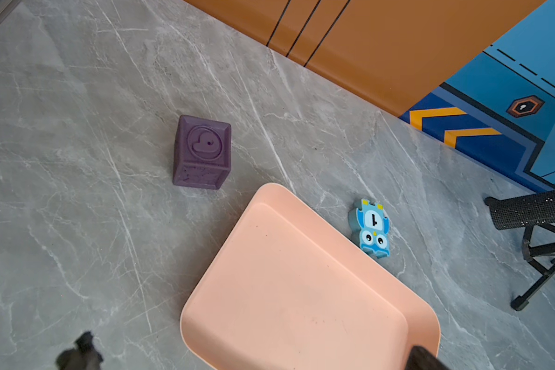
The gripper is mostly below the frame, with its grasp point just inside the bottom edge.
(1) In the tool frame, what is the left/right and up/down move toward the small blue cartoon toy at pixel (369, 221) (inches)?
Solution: Move 5.9 in to the right and 5.5 in down.
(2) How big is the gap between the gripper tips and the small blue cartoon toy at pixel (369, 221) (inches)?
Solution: 14.0 in in a straight line.
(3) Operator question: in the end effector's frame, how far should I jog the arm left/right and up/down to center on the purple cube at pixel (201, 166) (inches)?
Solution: To line the gripper up with the purple cube at pixel (201, 166) in its own frame, it should move 2.2 in to the left and 1.6 in down.
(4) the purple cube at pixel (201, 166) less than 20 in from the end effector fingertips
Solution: Yes
